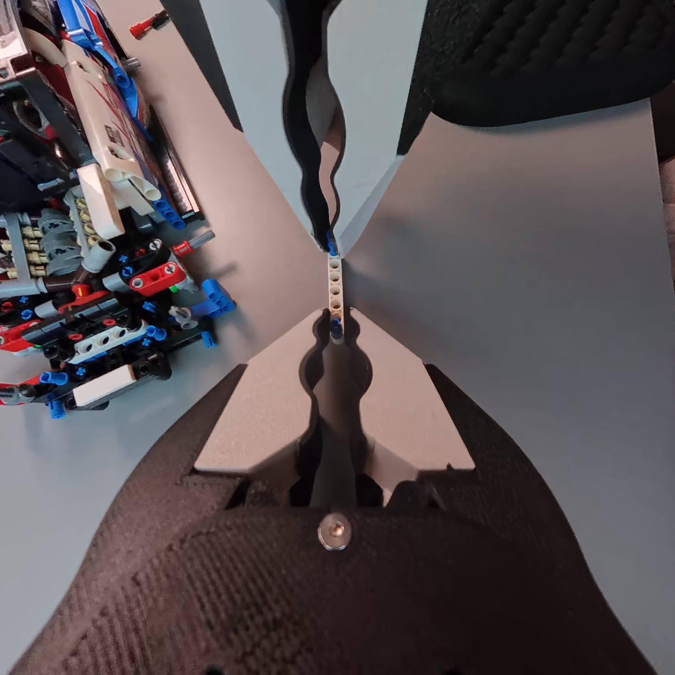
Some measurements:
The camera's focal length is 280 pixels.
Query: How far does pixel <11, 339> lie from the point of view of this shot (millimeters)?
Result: 129 millimeters
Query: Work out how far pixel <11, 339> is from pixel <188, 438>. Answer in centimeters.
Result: 12.8 centimeters
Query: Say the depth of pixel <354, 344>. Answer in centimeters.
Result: 10.5 centimeters
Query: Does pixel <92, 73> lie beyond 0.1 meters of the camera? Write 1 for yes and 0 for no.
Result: 1
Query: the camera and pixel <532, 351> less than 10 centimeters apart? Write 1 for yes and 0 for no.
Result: 0
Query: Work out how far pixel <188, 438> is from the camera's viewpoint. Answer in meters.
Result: 0.070 meters
